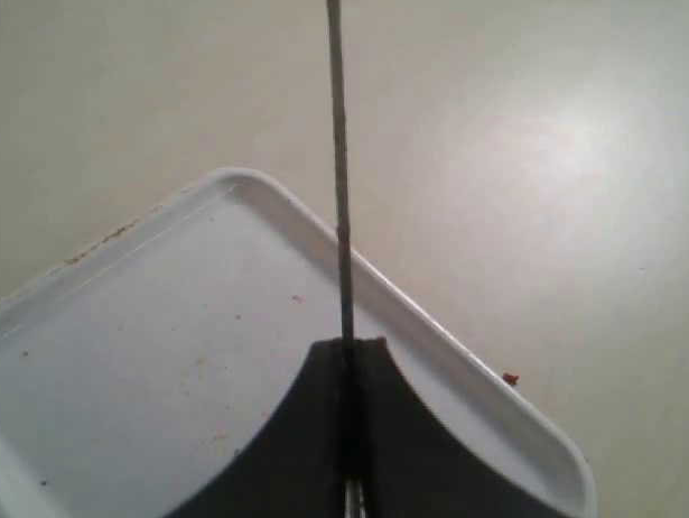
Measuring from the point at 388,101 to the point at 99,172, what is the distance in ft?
0.67

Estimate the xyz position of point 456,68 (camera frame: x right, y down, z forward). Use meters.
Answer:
(0.090, -0.153, 0.440)

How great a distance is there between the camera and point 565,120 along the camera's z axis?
0.44 metres

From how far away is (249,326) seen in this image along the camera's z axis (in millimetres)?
278

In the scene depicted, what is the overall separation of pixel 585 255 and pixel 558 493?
157 millimetres

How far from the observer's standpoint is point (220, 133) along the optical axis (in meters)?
0.34

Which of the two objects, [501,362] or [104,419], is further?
[501,362]

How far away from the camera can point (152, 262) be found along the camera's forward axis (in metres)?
0.28

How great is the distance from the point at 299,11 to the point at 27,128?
223 mm

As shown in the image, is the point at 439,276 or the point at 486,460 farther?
the point at 439,276

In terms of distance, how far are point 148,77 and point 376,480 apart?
0.34 m

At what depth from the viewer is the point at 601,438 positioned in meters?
0.30

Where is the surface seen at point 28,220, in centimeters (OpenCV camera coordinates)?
(-16.0, -2.0, 27.9)

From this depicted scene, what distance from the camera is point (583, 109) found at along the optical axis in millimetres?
452

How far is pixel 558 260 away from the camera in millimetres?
356

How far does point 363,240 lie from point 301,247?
0.04 metres

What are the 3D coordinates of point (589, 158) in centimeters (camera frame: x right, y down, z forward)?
(18.5, -7.6, 41.9)

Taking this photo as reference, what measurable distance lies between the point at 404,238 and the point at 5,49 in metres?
0.27

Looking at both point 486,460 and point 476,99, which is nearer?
point 486,460

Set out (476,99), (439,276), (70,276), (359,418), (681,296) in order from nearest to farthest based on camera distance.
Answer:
(359,418), (70,276), (439,276), (681,296), (476,99)

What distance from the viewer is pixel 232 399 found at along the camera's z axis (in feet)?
0.84

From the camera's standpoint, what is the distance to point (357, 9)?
450mm

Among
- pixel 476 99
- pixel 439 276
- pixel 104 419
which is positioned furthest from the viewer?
pixel 476 99
